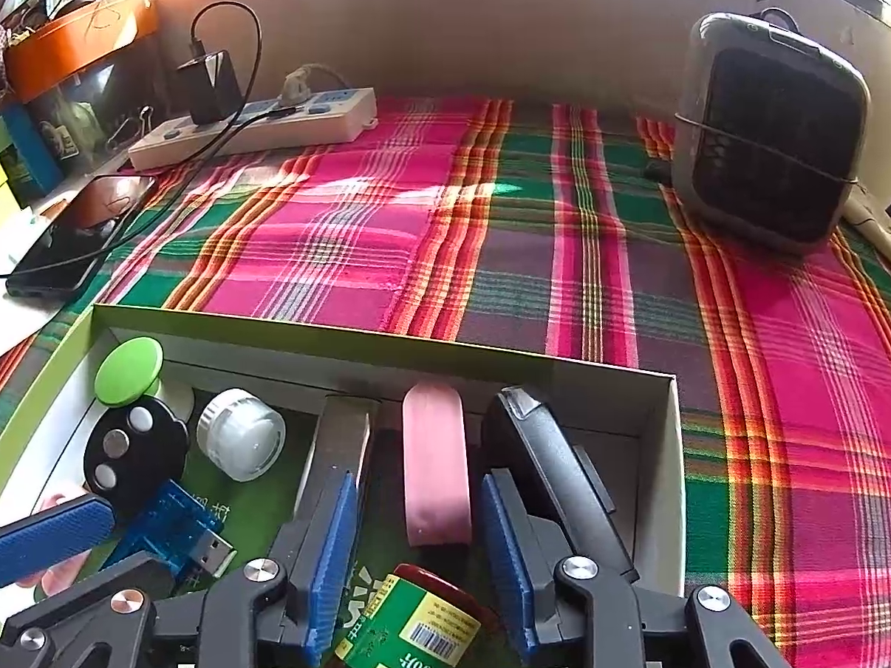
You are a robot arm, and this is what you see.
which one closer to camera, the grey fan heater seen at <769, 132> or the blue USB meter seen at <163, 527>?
blue USB meter
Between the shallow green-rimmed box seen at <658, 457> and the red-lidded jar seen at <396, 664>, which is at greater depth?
shallow green-rimmed box
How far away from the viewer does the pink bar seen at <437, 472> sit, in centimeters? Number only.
12.3
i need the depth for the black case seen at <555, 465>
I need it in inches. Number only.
4.6
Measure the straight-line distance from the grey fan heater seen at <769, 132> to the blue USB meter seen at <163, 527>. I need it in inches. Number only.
13.0
